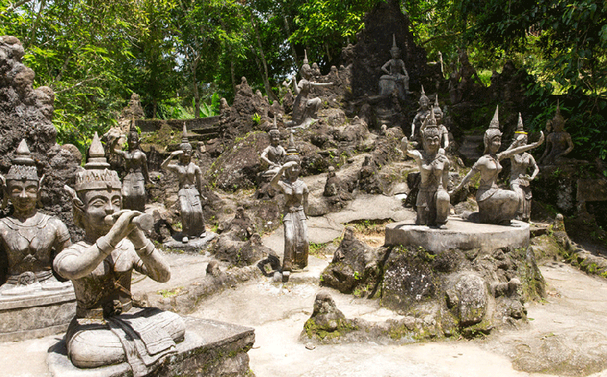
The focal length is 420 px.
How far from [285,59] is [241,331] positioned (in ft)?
79.9

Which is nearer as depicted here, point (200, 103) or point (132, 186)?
point (132, 186)

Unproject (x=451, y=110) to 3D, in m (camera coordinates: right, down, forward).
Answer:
(5.95, -3.15, 16.78)

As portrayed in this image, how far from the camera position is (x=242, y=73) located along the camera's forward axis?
1036 inches

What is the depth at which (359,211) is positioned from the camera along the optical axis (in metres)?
11.4

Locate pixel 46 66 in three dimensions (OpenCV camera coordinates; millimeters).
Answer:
(-6730, -3207, 10914)

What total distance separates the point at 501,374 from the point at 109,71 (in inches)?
504

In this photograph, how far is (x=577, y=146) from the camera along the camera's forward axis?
39.3 feet

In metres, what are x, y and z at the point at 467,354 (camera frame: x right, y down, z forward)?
(1.92, 1.94, 4.88)

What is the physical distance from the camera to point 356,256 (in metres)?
7.16

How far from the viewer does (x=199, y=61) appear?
2461cm

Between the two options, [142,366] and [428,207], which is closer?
[142,366]

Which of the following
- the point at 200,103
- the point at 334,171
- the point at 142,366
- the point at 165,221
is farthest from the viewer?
the point at 200,103

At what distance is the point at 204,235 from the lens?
384 inches

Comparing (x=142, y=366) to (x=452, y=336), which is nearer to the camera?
(x=142, y=366)

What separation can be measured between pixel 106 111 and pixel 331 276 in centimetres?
1075

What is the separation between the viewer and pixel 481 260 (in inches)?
239

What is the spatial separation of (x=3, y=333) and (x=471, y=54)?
26.9 metres

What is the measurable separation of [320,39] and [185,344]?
2241 centimetres

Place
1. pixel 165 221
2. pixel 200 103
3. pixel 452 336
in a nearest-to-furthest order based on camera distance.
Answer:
pixel 452 336 → pixel 165 221 → pixel 200 103

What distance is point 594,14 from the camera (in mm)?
8625

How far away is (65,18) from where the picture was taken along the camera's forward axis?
1138cm

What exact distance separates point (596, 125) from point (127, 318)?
43.8 feet
